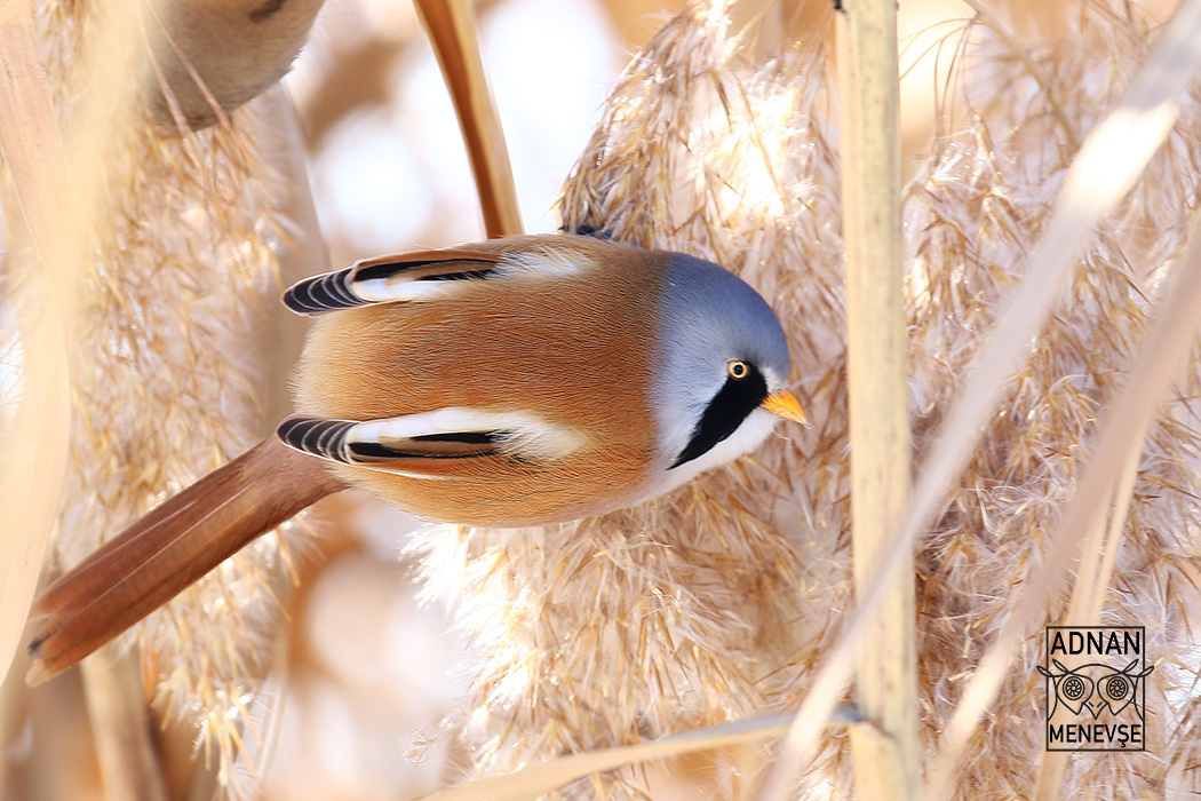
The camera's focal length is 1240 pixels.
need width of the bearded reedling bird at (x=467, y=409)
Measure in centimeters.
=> Close to 4.1 centimetres.
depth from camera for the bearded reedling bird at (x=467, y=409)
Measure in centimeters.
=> 17.7 centimetres, roughly.
